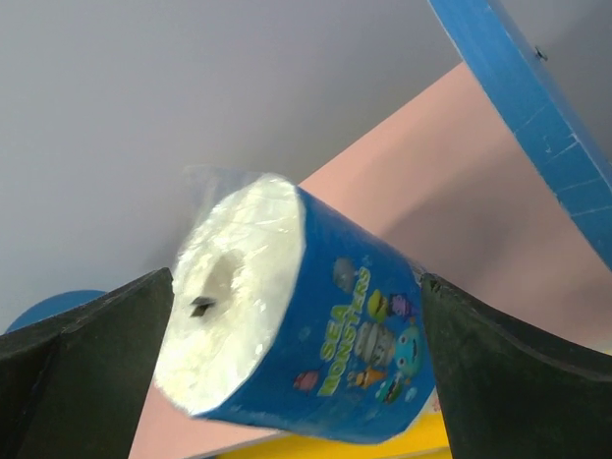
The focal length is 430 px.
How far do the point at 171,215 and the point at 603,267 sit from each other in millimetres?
432

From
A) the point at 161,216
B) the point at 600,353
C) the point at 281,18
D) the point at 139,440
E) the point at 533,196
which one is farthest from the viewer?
the point at 161,216

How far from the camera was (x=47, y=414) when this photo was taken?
0.267 feet

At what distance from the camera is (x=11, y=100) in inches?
14.67

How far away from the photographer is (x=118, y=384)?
11.1 cm

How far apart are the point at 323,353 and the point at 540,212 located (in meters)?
0.126

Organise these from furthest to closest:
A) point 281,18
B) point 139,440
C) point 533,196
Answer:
point 139,440 → point 281,18 → point 533,196

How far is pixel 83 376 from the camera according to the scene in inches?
3.71

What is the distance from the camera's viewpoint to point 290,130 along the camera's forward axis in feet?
1.388

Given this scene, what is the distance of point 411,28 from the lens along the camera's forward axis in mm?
350

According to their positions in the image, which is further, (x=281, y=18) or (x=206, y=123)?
(x=206, y=123)

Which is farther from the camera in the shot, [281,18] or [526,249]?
[281,18]

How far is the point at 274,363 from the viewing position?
15.5 cm

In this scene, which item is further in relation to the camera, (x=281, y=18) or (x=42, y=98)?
(x=42, y=98)

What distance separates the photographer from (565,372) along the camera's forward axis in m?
0.064

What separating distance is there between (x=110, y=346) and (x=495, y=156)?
21.3 cm

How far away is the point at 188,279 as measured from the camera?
7.96 inches

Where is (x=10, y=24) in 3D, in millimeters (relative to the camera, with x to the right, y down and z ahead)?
(-227, -158, 324)

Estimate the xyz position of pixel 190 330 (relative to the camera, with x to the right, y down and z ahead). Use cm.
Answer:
(-5.1, 4.5, 18.9)

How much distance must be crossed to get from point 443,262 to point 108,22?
1.011 feet

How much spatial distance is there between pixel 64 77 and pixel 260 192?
0.277m

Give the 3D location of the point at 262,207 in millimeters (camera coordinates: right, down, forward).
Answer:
(-19, -9, 185)

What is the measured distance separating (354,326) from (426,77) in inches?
11.49
